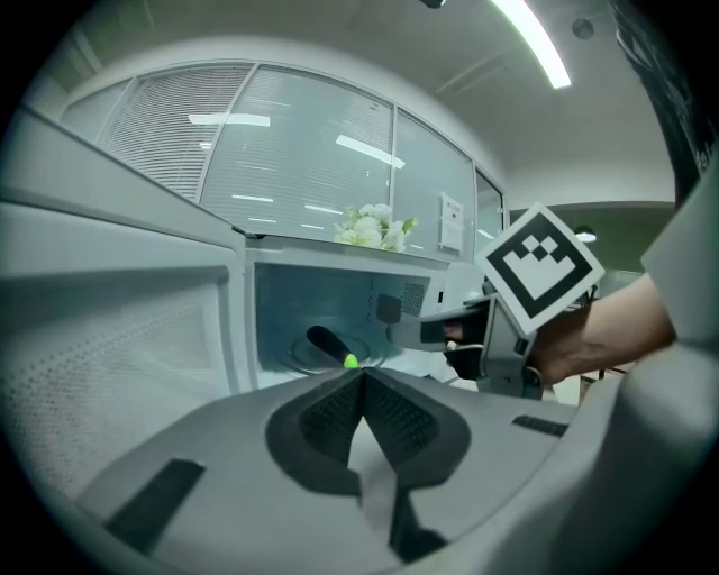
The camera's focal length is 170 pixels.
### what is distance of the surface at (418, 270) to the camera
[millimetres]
276 mm

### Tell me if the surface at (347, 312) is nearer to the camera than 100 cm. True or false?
true

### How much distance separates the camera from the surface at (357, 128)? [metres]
0.873 m

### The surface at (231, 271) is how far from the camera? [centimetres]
13.3 cm

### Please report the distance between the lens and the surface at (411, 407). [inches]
2.4 in

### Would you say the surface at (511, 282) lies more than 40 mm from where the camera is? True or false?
true

